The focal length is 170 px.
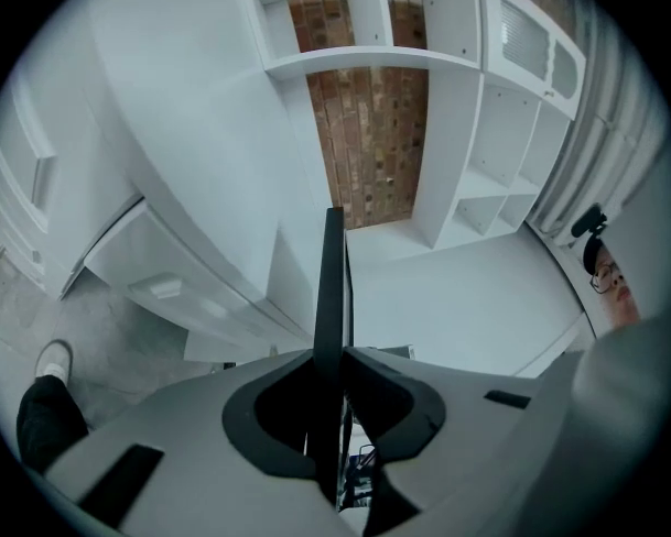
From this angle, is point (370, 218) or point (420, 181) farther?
point (370, 218)

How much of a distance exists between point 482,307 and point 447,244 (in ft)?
1.670

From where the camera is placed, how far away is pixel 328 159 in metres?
0.631

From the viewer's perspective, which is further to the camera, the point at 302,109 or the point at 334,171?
the point at 334,171

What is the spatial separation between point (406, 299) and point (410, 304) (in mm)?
35

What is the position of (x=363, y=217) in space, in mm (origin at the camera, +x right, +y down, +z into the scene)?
(159, -295, 928)

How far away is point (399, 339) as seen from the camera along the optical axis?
2.647 feet

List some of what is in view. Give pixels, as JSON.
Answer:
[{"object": "brick wall", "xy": [366, 102]}]

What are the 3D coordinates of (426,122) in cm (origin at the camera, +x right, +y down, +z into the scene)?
(35.7, -56.3, 46.9)

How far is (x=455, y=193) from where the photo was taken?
1.567 ft

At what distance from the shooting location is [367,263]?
0.748 m

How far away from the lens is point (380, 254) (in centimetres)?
76.1

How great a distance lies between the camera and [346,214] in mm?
891

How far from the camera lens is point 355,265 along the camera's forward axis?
75.3 cm

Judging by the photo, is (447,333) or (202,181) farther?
(447,333)

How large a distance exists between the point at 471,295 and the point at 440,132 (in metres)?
0.912

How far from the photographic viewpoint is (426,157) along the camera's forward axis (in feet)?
1.847

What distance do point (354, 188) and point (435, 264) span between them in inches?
22.19
